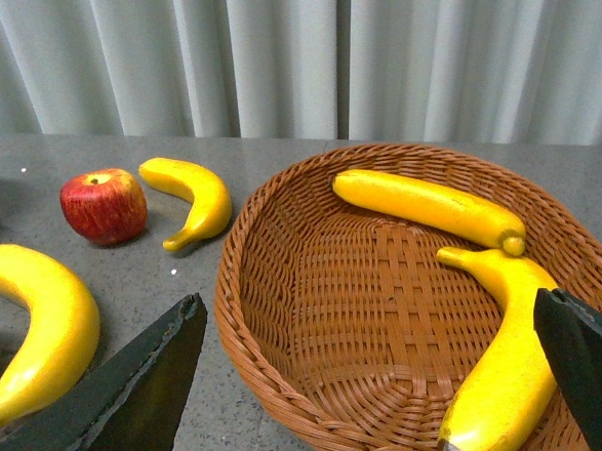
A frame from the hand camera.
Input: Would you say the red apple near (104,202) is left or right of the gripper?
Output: left
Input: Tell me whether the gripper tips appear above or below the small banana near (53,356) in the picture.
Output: above
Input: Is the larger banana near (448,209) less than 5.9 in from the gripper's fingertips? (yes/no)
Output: no
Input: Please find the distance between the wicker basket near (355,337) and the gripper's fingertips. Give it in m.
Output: 0.192
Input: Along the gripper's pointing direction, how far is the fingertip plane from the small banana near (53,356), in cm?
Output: 8.7
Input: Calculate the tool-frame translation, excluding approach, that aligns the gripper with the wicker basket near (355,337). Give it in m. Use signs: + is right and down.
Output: 0.013, 0.147
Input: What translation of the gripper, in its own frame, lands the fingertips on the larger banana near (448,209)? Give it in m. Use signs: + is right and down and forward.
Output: 0.101, 0.111, 0.237
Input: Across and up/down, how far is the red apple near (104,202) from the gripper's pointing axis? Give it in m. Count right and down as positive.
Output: -0.205, 0.106
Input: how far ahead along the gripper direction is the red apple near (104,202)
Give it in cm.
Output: 24.0
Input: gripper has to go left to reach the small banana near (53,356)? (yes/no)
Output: yes
